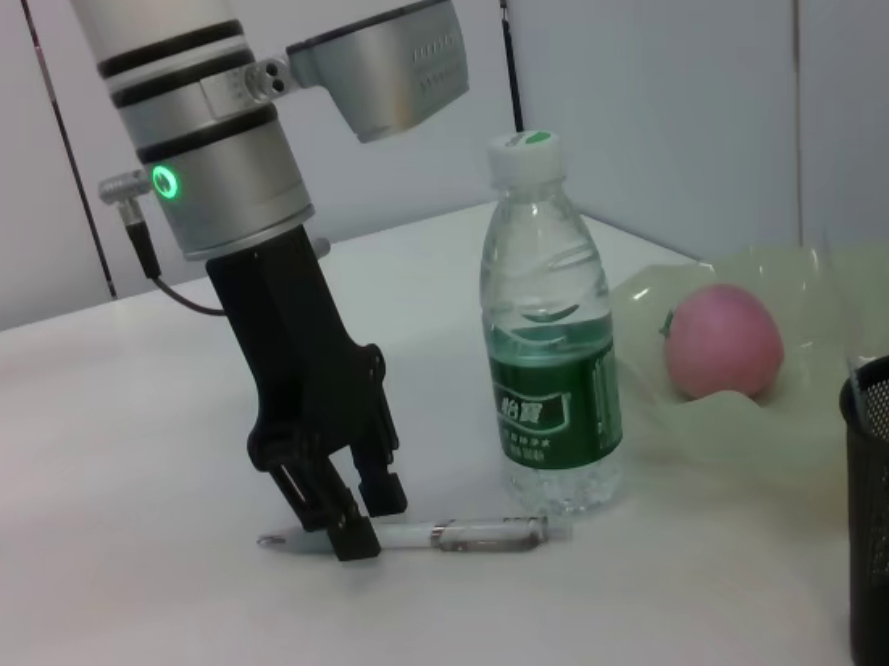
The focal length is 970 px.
The bottle is where the translucent pale-green fruit plate at pixel 872,303 has to end up. Which way does it move, left or right?
A) right
B) left
B
Does the bottle measure less than 0.04 m in width?
A) Yes
B) No
B
